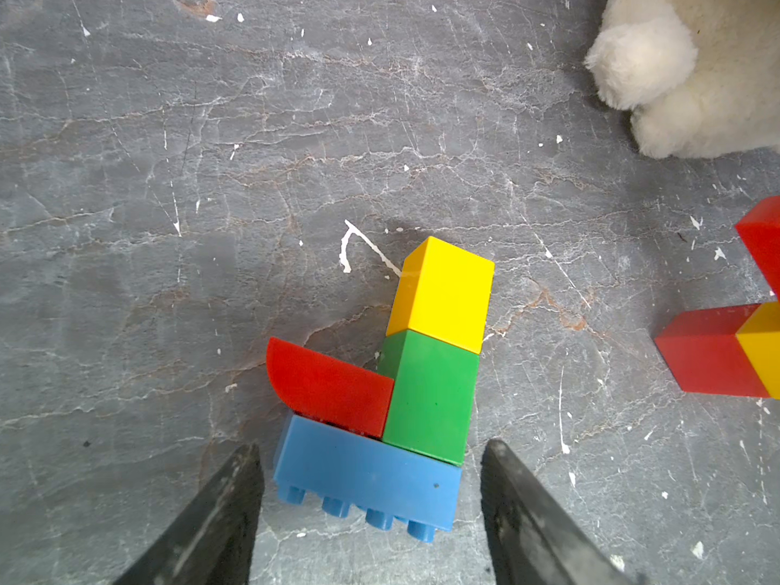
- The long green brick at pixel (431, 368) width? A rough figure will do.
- 3 centimeters
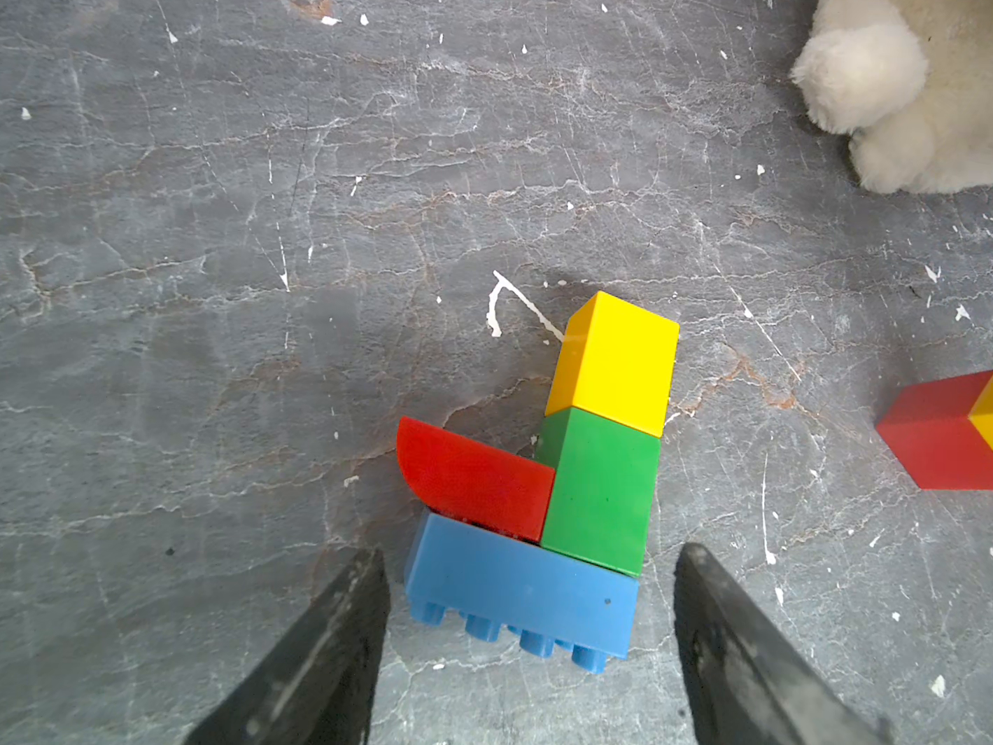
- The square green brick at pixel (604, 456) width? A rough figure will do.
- 3 centimeters
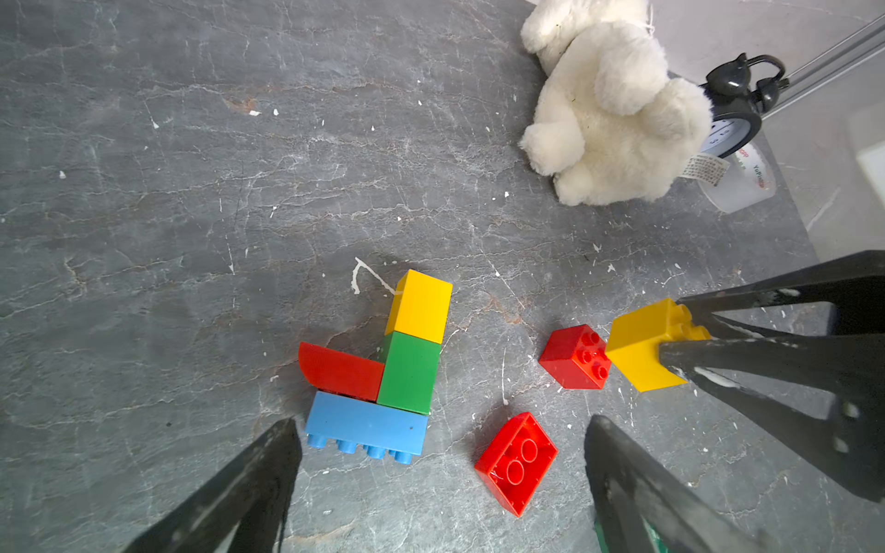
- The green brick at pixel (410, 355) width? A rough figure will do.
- 3 centimeters
